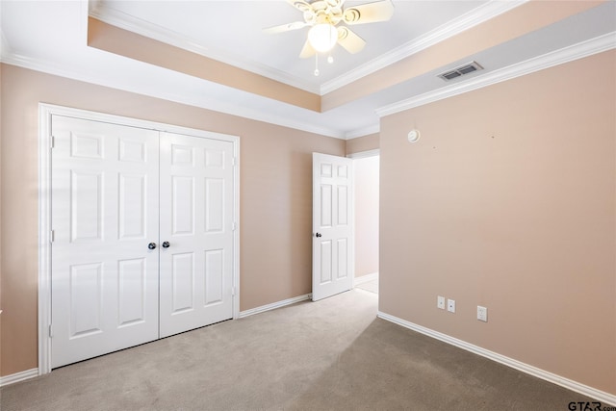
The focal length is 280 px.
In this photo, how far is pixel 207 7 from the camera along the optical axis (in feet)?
6.60

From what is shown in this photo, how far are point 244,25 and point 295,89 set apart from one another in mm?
1059

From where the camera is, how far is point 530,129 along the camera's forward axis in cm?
225

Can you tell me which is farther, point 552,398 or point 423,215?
point 423,215

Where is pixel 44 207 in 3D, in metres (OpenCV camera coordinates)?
(-2.12, 0.02, 2.24)

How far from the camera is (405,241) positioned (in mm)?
3150

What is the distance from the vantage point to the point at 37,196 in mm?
2225

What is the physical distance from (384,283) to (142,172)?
2.89 metres

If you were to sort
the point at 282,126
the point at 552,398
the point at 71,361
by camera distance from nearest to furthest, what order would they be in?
the point at 552,398 < the point at 71,361 < the point at 282,126

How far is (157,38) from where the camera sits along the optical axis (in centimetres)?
231

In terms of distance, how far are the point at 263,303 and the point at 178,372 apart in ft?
4.55

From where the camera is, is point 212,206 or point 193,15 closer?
point 193,15

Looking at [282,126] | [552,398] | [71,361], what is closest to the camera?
[552,398]

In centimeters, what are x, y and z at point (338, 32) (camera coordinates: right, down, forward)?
(21, -120, 193)

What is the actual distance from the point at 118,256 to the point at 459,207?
128 inches

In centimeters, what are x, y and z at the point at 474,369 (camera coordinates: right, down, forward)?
(138, 135, 230)

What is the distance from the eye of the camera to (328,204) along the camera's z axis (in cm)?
409

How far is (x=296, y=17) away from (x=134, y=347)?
3.23 m

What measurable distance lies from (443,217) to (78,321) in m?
3.49

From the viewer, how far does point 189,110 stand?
2.97 metres

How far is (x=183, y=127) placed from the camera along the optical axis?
292 centimetres

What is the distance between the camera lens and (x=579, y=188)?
2027mm

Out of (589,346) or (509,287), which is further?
(509,287)
